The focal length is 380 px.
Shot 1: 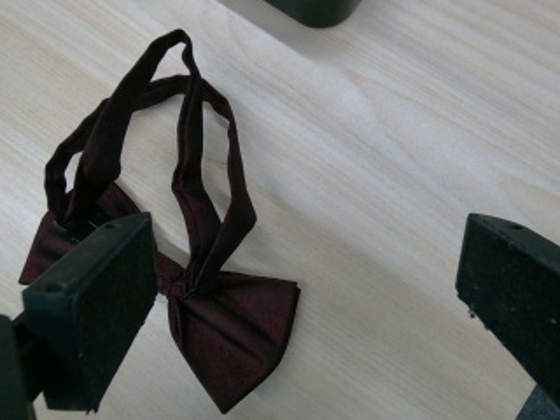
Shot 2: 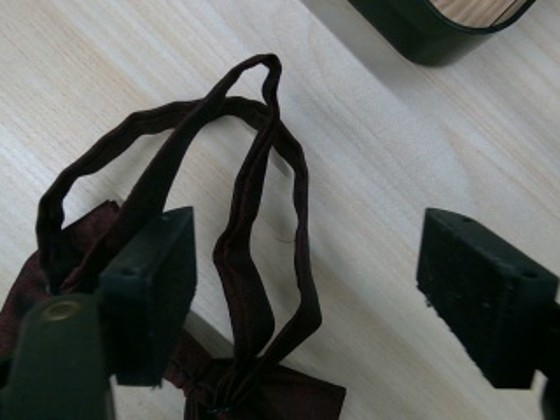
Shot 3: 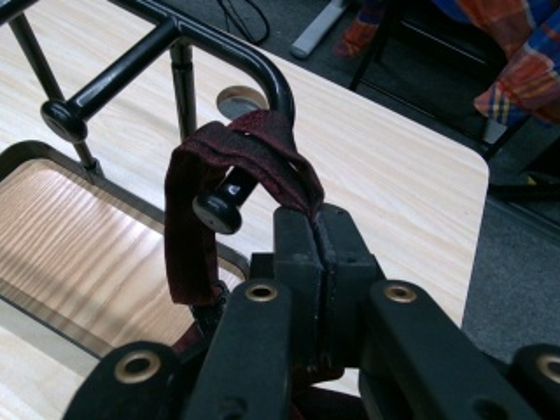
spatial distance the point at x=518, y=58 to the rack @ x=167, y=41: 86.7 cm
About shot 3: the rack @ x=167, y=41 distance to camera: 11.8 cm
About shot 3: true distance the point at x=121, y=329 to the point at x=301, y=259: 20.7 cm
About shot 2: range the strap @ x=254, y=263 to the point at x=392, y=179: 6.1 cm
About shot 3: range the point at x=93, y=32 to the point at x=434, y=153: 36.5 cm
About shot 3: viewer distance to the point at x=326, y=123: 37.7 cm
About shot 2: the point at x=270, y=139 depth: 13.9 cm
